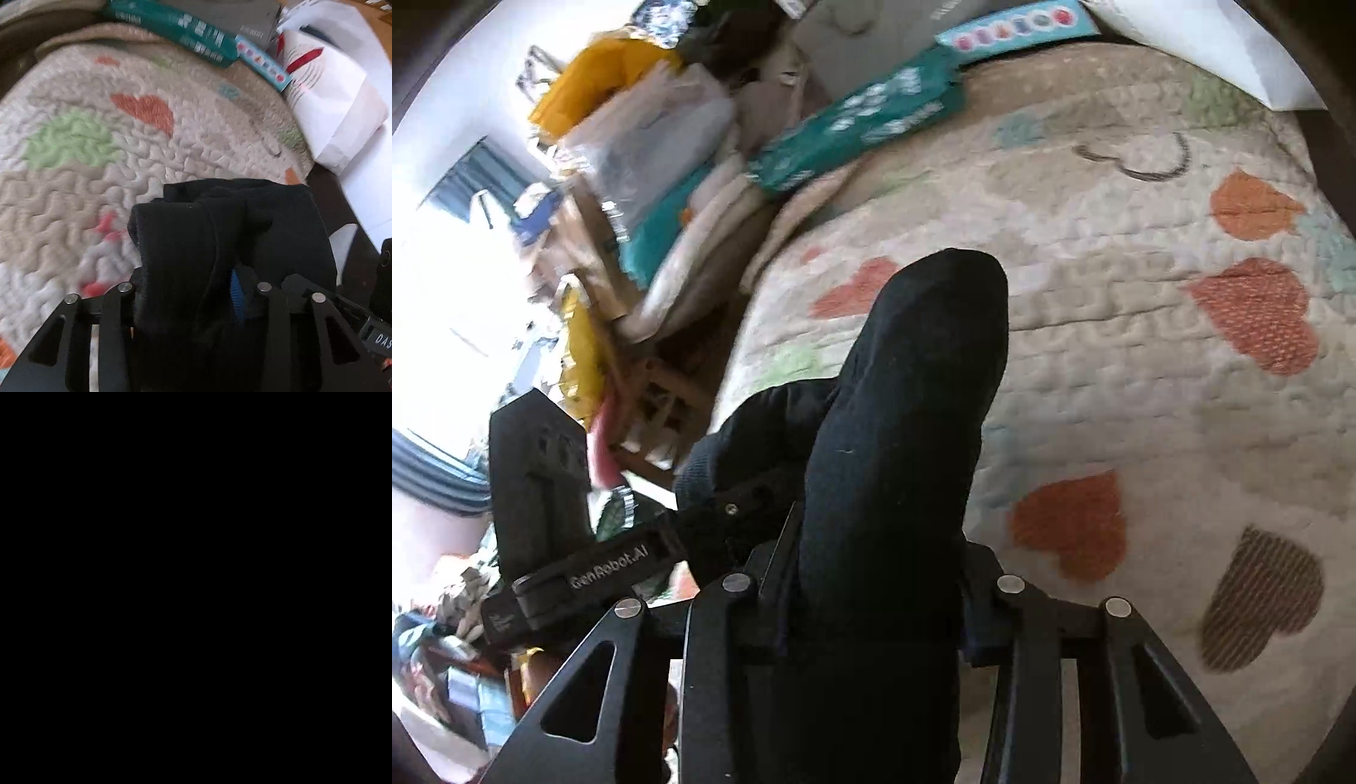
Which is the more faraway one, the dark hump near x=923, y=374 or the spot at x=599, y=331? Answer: The spot at x=599, y=331.
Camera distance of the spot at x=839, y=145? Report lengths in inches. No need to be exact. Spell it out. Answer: Fifteen inches.
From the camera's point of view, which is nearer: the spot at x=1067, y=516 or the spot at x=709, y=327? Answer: The spot at x=1067, y=516.
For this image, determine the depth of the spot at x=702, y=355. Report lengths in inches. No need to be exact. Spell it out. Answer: Forty-four inches.
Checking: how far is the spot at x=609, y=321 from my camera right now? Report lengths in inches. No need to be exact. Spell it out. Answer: Twenty-eight inches.
